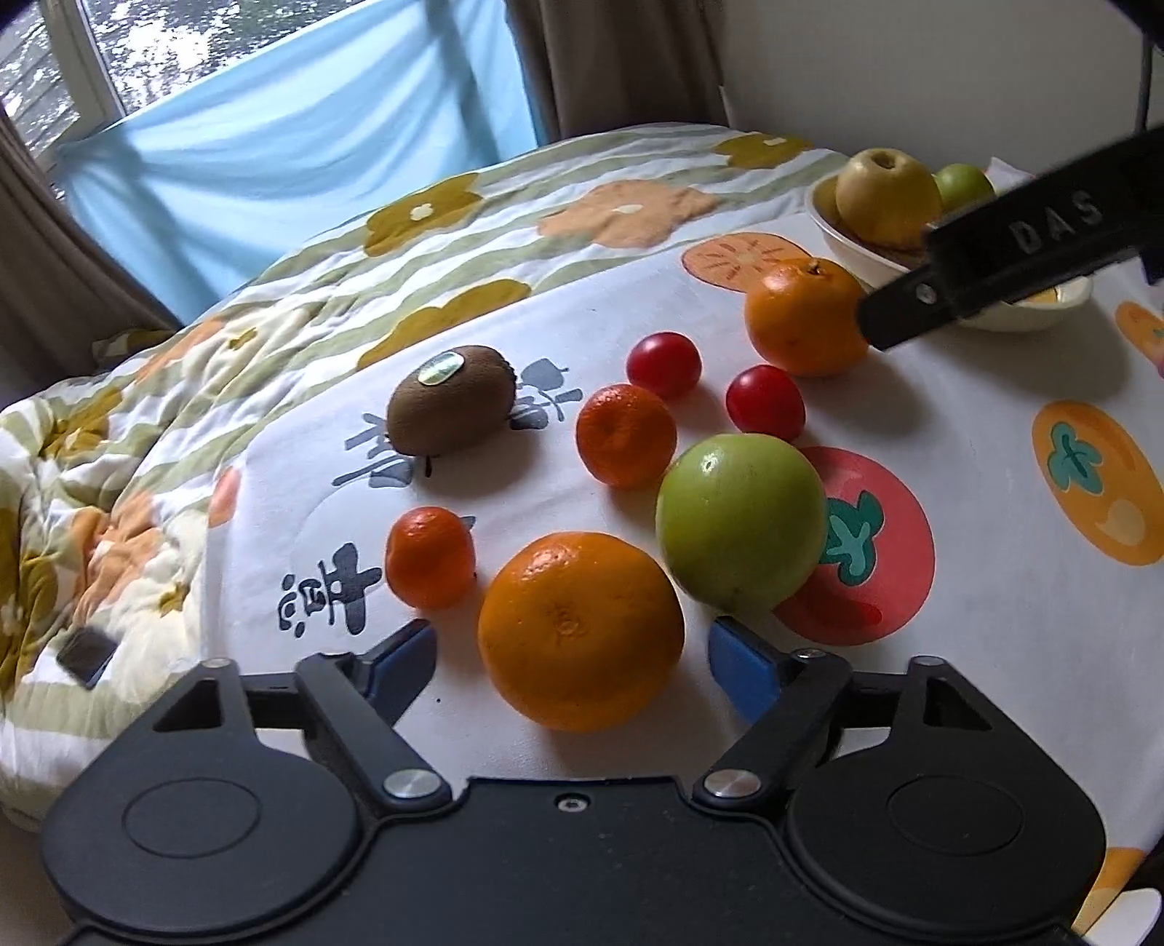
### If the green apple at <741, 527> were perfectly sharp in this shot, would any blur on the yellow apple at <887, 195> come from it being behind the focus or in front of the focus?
behind the focus

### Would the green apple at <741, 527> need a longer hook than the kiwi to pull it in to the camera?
no

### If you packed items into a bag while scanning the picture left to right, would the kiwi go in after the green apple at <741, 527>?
no

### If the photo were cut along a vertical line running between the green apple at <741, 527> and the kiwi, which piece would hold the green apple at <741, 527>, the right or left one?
right

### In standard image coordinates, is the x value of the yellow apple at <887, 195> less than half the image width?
no

